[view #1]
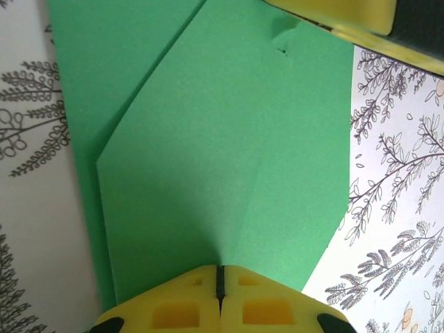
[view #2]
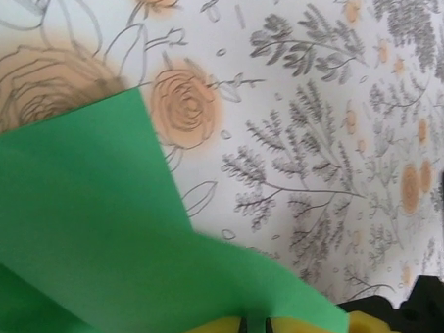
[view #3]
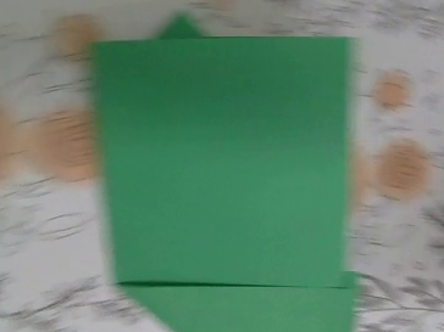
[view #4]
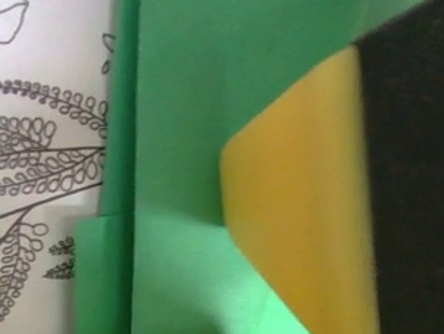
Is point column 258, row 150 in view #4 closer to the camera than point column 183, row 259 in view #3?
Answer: yes
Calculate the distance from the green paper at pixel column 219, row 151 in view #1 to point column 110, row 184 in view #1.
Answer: about 0.031 m
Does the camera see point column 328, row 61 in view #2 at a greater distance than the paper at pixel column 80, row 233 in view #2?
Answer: yes
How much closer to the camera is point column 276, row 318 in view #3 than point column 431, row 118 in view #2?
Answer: 0.126 m
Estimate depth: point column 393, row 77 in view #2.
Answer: about 0.262 m
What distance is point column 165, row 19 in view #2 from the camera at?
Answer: about 0.125 m
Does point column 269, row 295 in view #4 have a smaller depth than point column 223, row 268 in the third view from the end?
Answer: no
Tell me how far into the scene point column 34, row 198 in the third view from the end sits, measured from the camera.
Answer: about 0.073 m
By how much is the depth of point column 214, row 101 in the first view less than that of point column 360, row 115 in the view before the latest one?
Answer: 0.135 m
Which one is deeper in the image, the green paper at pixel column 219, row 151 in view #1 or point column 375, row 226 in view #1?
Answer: point column 375, row 226 in view #1
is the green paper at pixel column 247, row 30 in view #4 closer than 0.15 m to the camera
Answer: yes
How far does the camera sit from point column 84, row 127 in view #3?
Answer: about 0.185 m
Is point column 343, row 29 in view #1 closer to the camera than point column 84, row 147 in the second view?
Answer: yes
